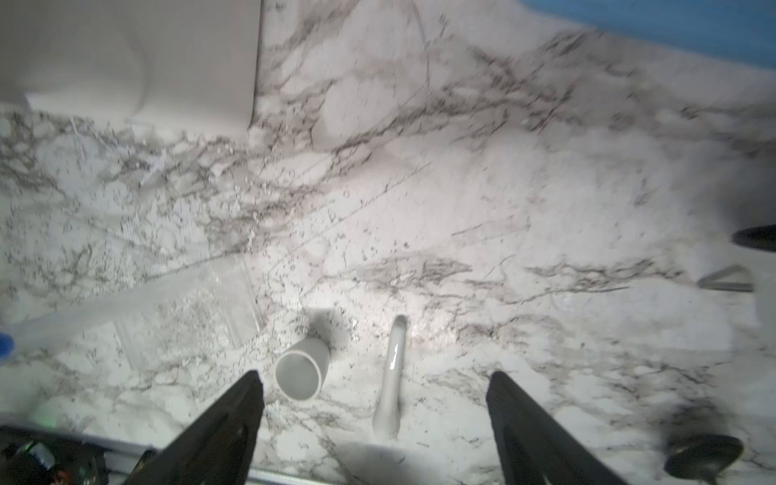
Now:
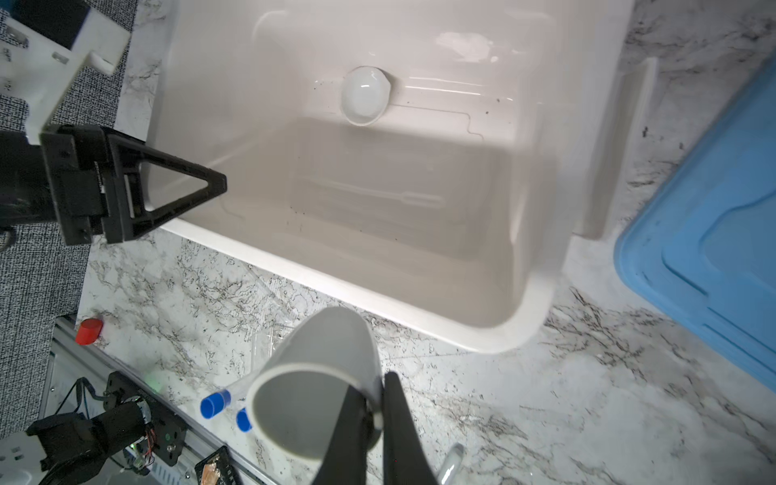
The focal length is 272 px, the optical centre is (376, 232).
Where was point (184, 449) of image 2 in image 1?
[111, 475]
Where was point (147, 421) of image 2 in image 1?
[49, 465]
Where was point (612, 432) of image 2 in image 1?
[563, 212]
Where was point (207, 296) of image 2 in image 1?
[59, 284]
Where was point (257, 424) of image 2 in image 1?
moved
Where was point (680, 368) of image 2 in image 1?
[621, 90]
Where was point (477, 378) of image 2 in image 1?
[395, 226]
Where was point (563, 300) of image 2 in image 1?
[463, 71]
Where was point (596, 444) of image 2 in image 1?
[549, 237]
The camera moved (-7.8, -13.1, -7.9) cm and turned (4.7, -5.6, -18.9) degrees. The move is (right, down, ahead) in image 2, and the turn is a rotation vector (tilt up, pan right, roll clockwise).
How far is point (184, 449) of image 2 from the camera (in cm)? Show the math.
Match in image 1: (111, 475)
Lens distortion: small, but non-square pixels can throw off triangulation
Estimated depth ≈ 44.9 cm
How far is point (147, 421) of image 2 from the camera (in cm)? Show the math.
Match in image 1: (49, 465)
Lens distortion: small, but non-square pixels can throw off triangulation
Estimated depth ≈ 45.9 cm
